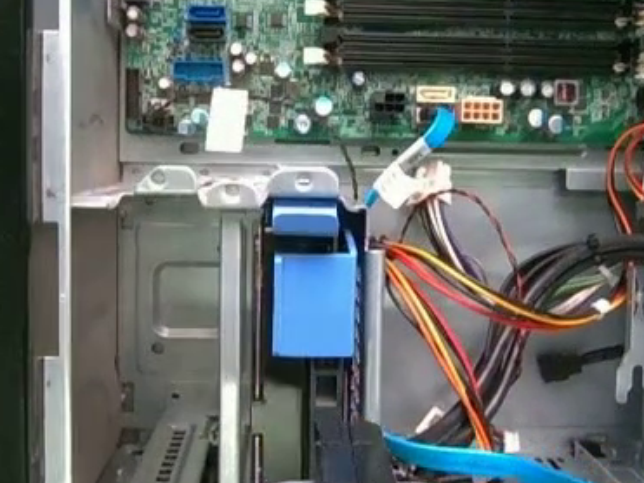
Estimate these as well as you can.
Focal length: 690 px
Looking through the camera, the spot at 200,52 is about 30.0 cm away.
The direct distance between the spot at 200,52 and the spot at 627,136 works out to 19.2 cm.
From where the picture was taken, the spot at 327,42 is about 28.6 cm away.
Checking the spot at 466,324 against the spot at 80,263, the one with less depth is the spot at 80,263.
